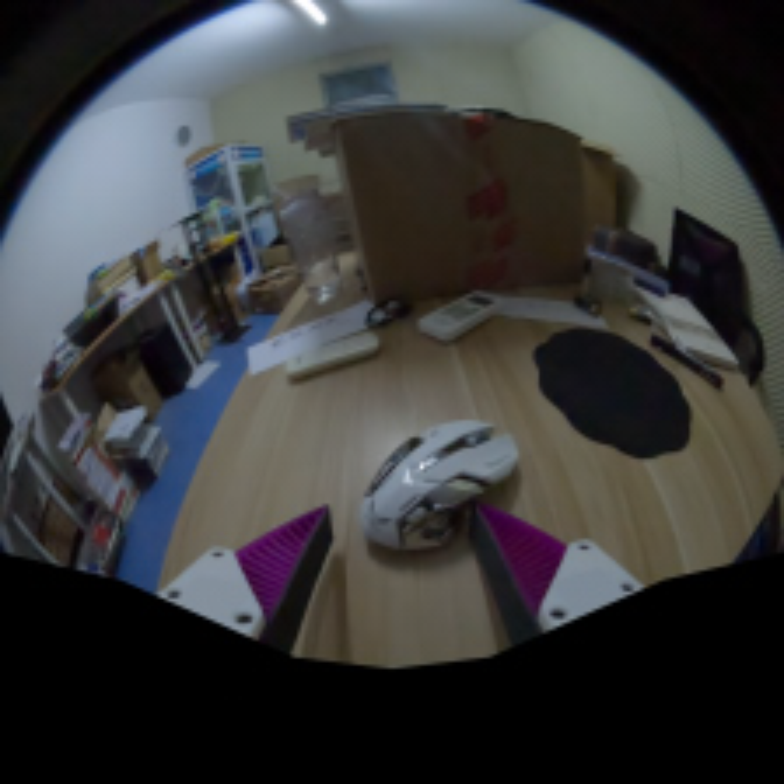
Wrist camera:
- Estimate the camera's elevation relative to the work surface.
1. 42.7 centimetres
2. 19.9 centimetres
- 2. 19.9 centimetres
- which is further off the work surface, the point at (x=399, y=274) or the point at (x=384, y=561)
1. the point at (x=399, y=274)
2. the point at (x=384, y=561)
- 1. the point at (x=399, y=274)
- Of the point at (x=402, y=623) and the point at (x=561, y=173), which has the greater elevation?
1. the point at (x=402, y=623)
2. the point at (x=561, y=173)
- 2. the point at (x=561, y=173)
